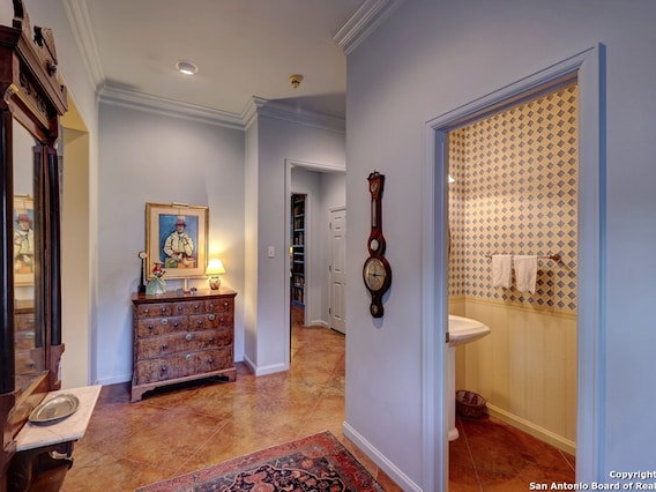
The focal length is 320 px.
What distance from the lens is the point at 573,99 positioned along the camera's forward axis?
2107mm

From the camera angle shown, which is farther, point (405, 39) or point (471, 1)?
point (405, 39)

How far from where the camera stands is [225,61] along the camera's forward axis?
2609mm

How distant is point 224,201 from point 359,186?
203 centimetres

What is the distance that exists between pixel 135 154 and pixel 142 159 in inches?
3.2

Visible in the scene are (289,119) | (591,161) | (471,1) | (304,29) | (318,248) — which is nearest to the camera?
(591,161)

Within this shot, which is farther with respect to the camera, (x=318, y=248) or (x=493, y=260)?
(x=318, y=248)

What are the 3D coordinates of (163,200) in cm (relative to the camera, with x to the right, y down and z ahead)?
(-176, -48, 329)

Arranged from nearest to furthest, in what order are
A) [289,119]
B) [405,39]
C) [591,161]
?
1. [591,161]
2. [405,39]
3. [289,119]

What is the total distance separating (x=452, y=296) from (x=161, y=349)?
267 centimetres

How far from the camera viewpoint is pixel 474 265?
9.15 feet

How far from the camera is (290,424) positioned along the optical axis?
2.46m

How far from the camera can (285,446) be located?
2.17 metres

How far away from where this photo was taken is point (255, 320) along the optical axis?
11.1 feet

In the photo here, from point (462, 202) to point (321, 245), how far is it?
2.98m

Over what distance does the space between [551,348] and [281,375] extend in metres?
2.44

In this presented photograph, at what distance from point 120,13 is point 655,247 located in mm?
2990

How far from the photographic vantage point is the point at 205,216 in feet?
11.4

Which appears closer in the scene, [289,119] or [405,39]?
[405,39]

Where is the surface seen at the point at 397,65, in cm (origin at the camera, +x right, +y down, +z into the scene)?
(41, -106, 188)

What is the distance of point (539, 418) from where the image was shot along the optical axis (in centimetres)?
231

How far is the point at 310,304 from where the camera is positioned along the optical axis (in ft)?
18.0

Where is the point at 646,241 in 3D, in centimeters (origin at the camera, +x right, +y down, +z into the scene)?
(94, -1, 97)
